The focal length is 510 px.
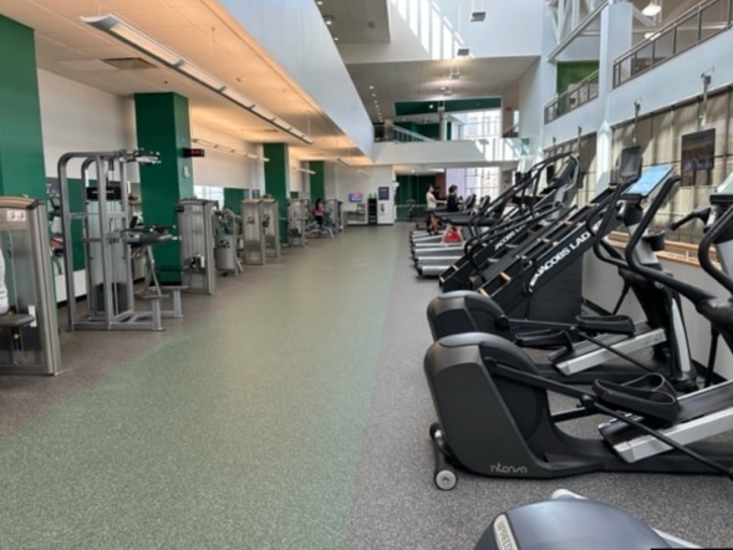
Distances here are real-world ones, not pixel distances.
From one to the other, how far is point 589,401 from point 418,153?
2083 cm

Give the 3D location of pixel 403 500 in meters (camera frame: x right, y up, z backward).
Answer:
(0.17, -1.05, -2.38)

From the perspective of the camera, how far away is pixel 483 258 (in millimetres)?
6004

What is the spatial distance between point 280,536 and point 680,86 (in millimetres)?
10428

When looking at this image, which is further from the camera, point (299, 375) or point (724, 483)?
point (299, 375)

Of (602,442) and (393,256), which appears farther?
(393,256)

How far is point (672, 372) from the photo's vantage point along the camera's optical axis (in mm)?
3550

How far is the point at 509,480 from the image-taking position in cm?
252

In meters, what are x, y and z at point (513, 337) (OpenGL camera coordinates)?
(1.12, -0.48, -3.91)

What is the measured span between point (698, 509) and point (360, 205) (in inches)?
889

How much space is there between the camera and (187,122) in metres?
8.67

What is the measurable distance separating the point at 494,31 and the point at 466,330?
18.5 m

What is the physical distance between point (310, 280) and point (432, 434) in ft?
20.4

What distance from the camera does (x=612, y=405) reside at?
244 cm

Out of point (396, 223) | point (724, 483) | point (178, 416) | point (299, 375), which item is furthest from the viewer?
point (396, 223)

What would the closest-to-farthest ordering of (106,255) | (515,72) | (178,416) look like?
(178,416)
(106,255)
(515,72)

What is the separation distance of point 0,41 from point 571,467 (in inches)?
227

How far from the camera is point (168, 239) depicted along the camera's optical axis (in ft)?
20.5

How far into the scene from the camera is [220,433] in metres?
3.08

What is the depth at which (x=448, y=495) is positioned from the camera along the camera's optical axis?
2.42 m

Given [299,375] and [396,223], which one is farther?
[396,223]

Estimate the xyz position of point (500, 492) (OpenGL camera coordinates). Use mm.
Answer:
(633, -1023, -2430)

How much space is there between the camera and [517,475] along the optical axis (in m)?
2.50
